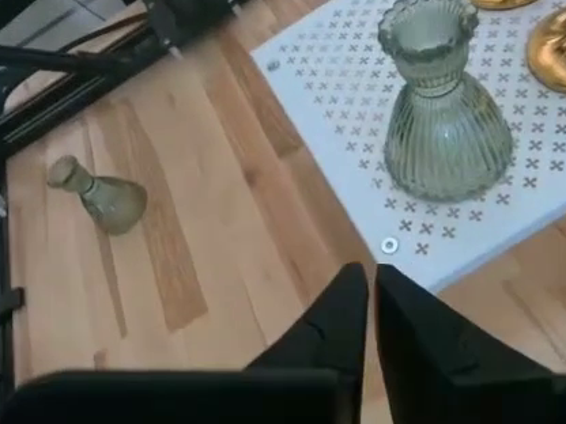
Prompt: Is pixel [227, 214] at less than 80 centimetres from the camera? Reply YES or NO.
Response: YES

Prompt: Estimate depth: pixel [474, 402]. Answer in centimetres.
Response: around 4.8 centimetres

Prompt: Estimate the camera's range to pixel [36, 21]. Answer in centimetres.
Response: around 92.7 centimetres

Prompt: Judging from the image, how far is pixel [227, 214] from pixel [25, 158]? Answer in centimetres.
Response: around 38.6 centimetres

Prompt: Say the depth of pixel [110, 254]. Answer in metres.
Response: around 0.530 metres

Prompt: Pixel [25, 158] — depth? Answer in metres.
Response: around 0.690 metres

